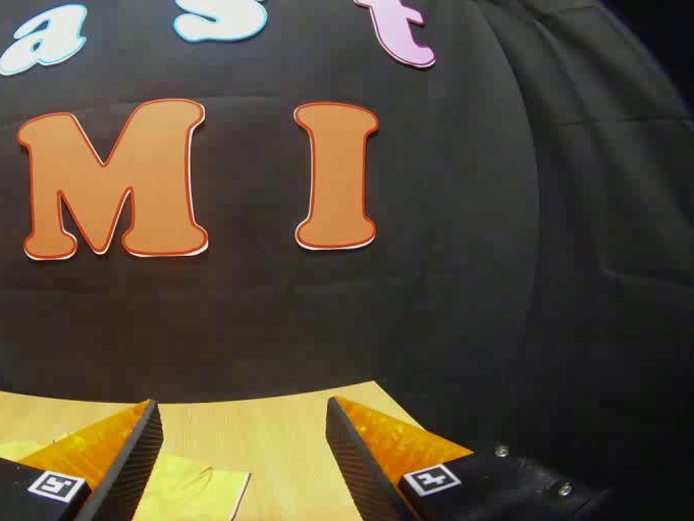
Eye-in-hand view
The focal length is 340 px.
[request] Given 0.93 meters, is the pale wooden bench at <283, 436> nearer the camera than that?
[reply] yes
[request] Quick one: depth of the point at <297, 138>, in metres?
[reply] 0.52
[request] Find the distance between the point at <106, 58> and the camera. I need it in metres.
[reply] 0.35
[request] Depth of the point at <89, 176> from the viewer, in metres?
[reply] 0.39
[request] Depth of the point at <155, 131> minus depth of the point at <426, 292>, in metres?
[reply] -0.29
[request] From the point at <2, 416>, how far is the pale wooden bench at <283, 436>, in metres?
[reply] 0.59
